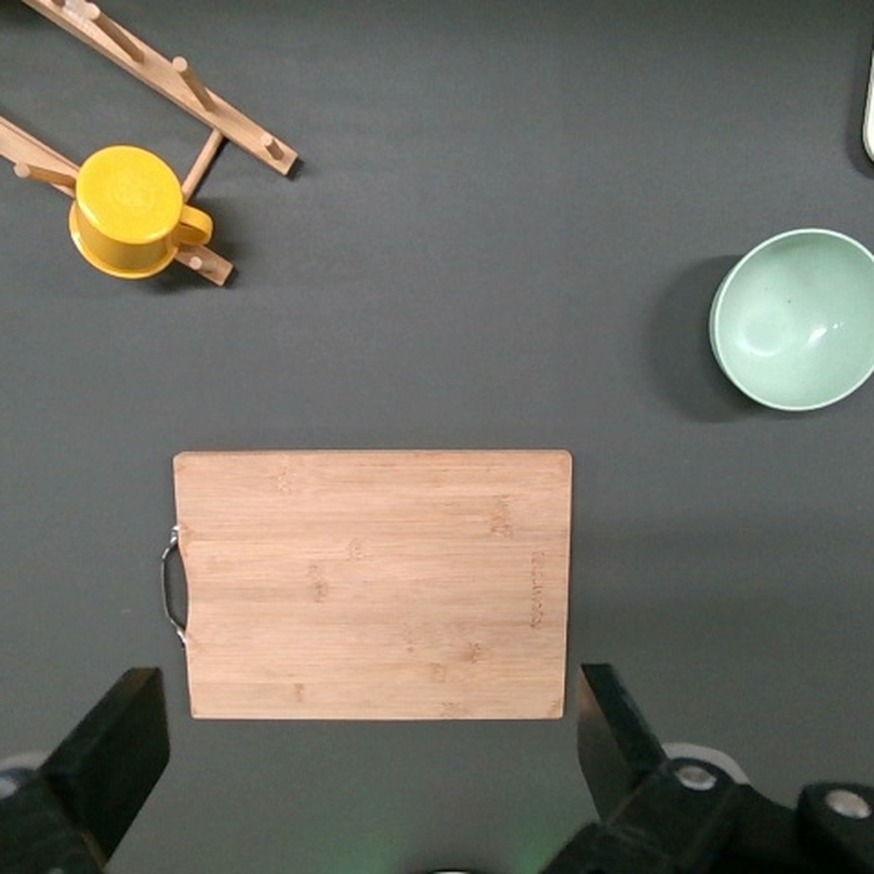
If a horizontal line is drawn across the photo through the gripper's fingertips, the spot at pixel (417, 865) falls below it.
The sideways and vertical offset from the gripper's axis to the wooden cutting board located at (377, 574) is 3 centimetres to the left and 9 centimetres down.
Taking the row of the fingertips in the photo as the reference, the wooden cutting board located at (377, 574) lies above it.
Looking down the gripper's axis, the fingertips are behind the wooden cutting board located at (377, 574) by 43 centimetres.
